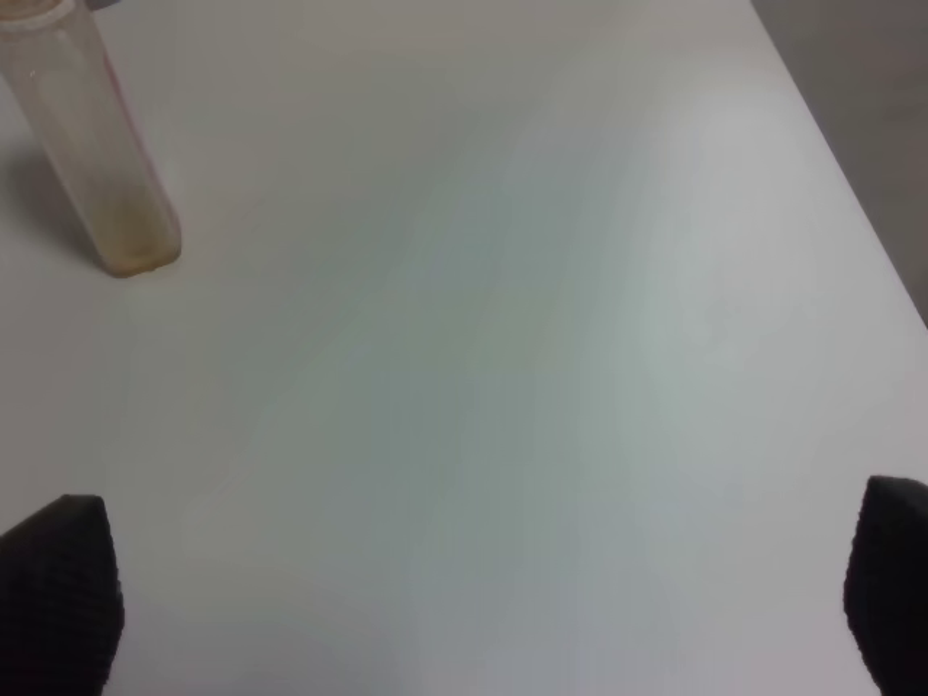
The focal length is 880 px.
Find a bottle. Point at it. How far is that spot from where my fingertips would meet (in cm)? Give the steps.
Where the fingertips would meet: pixel (485, 569), depth ≈ 12.0 cm
Bottle: pixel (55, 68), depth ≈ 36.2 cm
Ahead = object depth - fingertip depth = 36.2 - 12.0 = 24.2 cm
Right of the fingertips ≈ -16.9 cm
Down from the fingertips ≈ -14.4 cm
Total distance = √(ahead² + right² + down²) = √(24.2² + (-16.9)² + (-14.4)²) = 32.8 cm
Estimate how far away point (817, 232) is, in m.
0.476
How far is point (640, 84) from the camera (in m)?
0.557
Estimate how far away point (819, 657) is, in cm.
33.5
